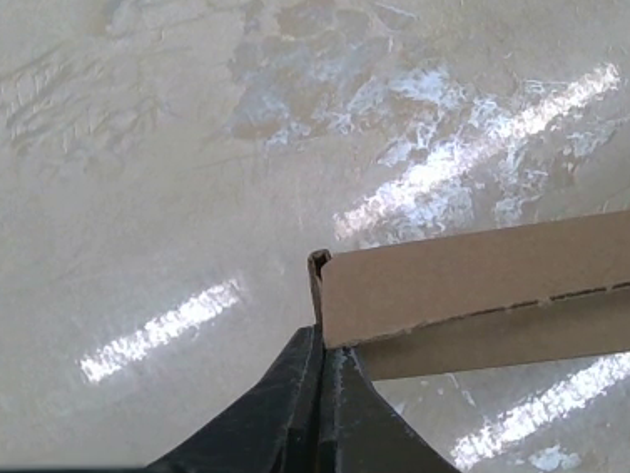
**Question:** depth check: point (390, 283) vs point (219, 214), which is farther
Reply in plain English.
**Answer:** It would be point (219, 214).

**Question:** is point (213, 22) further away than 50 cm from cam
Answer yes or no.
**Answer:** no

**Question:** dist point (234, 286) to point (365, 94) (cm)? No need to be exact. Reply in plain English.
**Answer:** It's about 10 cm.

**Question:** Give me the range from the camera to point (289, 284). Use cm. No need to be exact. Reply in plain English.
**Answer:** 29 cm.

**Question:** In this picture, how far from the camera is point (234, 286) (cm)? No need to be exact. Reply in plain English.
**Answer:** Roughly 29 cm from the viewpoint.

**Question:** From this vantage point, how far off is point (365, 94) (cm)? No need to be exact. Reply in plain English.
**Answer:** Roughly 29 cm.

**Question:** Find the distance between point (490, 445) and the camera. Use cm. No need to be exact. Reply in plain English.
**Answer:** Estimated at 27 cm.

